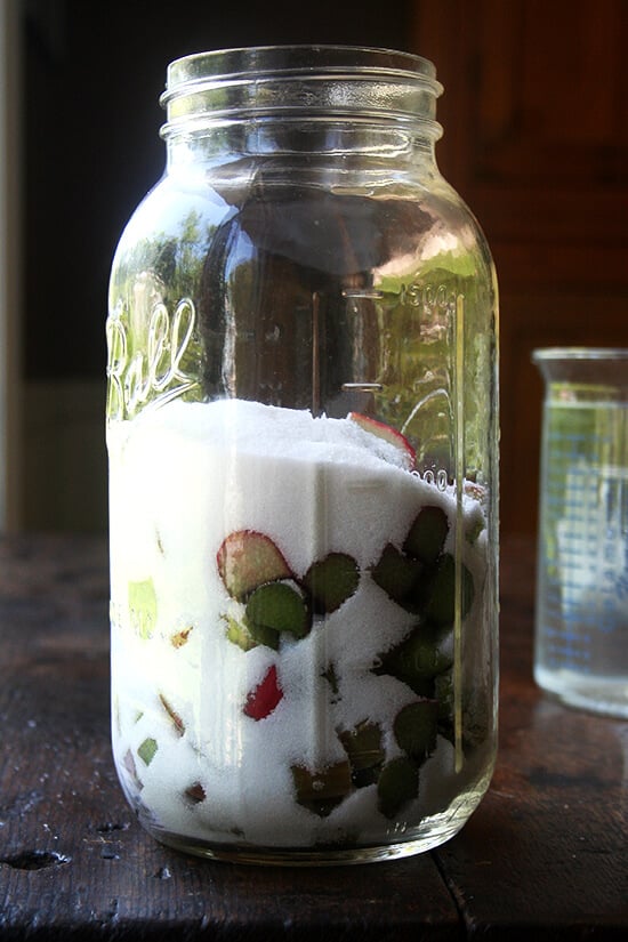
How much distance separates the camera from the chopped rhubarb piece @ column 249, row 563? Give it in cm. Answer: Roughly 52.6 centimetres
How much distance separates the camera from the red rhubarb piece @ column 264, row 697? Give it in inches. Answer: Roughly 20.8 inches
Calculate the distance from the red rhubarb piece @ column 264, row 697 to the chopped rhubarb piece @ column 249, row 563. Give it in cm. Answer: Roughly 3.8 centimetres
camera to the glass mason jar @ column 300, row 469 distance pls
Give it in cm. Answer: Roughly 52.7 centimetres
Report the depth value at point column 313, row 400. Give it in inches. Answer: Roughly 21.2 inches
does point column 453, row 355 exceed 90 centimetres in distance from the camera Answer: No
